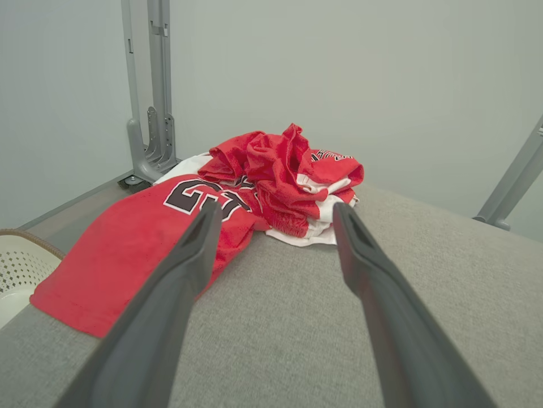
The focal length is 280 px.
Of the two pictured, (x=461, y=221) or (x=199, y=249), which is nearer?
(x=199, y=249)

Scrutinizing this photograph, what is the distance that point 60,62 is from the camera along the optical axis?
527 mm

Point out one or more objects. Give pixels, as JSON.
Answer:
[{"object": "garment", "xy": [228, 221]}]

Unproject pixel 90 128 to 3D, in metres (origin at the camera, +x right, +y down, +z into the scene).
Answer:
(-0.437, -0.183, 0.643)

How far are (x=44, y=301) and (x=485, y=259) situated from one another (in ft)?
1.48

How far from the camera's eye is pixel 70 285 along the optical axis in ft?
0.77

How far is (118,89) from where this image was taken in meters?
0.66

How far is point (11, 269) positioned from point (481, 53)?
1.03 metres

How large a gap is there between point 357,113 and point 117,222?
55.6 cm

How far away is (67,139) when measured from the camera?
604 millimetres

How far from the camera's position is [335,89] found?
624mm

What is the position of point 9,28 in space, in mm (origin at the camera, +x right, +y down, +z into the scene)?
(-474, -317, 450)

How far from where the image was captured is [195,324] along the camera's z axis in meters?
0.22

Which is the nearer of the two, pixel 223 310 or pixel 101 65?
pixel 223 310

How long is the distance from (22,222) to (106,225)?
1.605ft

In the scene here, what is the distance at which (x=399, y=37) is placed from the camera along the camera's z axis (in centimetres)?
53.8

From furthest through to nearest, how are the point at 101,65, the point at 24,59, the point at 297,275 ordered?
the point at 101,65, the point at 24,59, the point at 297,275

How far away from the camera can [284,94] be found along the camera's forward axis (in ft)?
2.18
